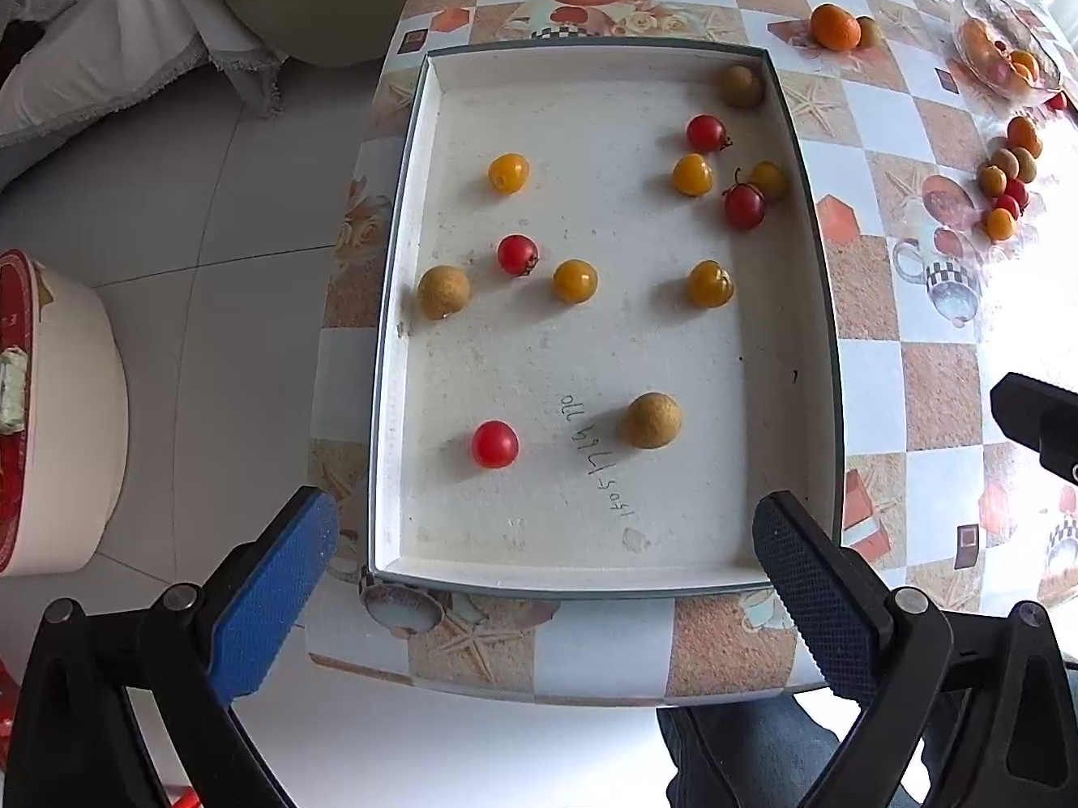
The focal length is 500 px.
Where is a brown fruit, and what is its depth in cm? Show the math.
Position in the image: (446, 289)
Endpoints: (418, 300), (468, 280)
Apparent span = √((468 - 418)² + (300 - 280)²) = 54 px
Actual span ≈ 2.6 cm
Depth = focal length × actual span / apparent span = 500 × 2.6 / 54 = 24.1 cm
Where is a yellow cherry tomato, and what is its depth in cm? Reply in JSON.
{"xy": [576, 279], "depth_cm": 23.2}
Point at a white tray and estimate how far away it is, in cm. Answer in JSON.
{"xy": [599, 113], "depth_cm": 27.4}
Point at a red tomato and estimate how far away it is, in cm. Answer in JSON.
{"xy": [495, 443], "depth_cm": 21.8}
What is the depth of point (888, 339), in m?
0.229
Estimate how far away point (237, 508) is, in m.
0.830
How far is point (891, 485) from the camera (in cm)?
21.2
